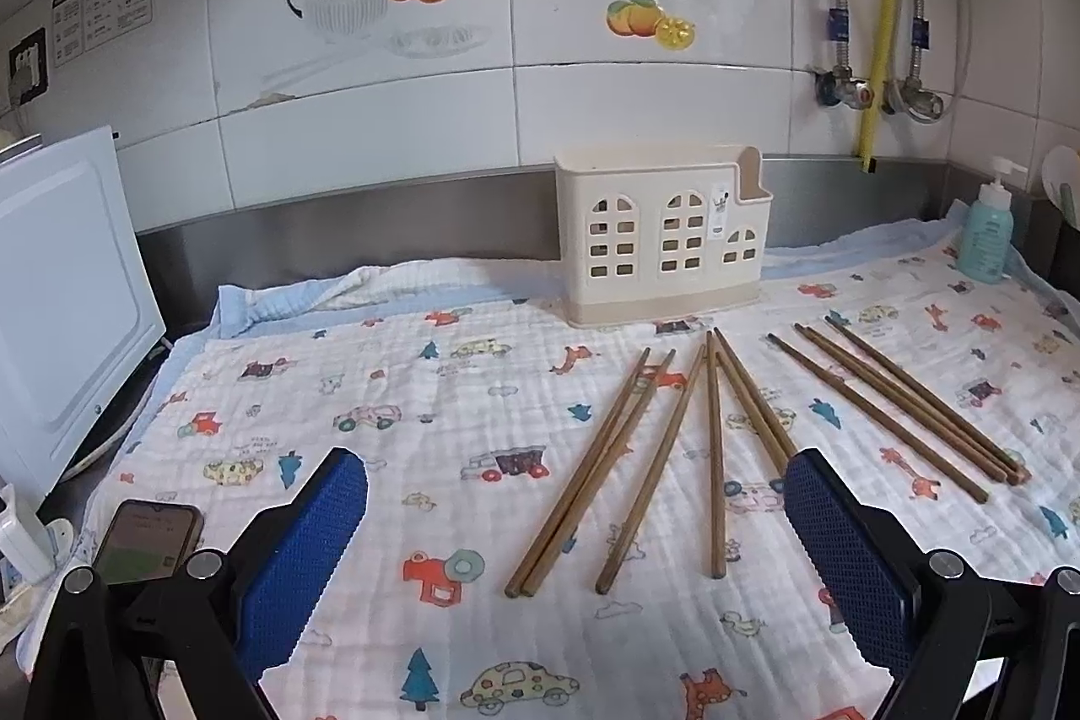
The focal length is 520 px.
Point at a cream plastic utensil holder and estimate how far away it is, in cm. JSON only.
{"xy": [660, 227], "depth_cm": 42.4}
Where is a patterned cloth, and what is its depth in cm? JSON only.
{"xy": [430, 692], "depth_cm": 17.7}
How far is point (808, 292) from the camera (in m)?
0.50
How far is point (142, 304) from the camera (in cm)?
40.5
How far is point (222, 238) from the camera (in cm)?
47.8
